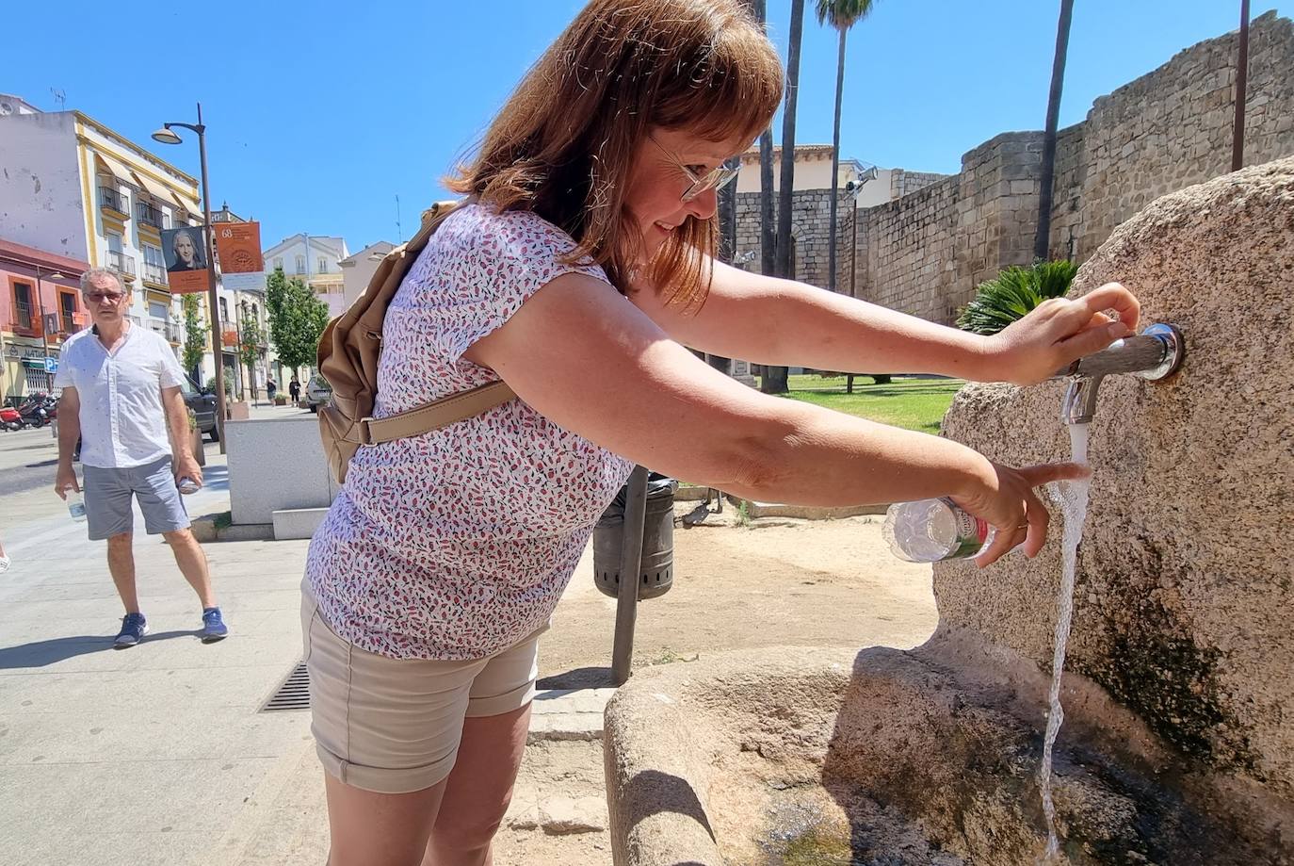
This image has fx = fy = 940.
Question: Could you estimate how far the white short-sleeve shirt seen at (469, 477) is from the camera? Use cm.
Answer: around 115 cm

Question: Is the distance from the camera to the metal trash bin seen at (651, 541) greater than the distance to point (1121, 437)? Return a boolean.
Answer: true

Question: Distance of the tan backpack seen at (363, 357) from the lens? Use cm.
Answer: around 122 cm

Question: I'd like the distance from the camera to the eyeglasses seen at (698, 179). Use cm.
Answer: around 118 cm

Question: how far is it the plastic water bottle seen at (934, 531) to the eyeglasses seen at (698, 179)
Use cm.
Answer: around 54 cm

